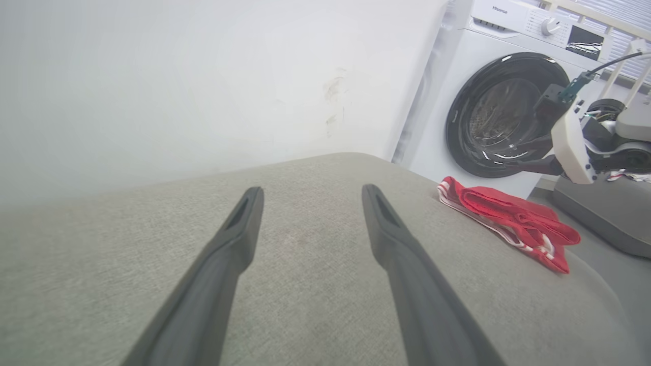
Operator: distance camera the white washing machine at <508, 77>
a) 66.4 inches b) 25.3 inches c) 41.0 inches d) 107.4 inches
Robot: c
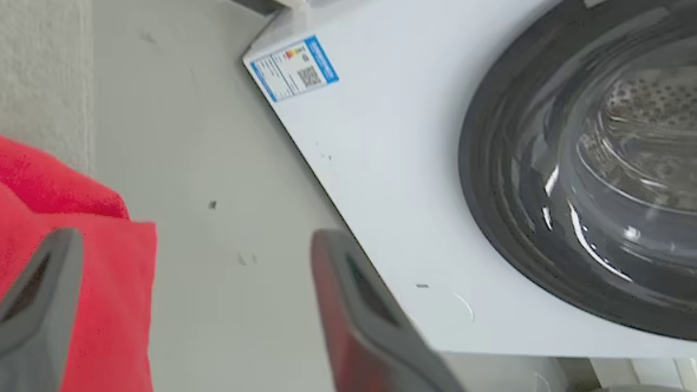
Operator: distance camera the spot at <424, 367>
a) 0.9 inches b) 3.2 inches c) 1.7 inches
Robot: b
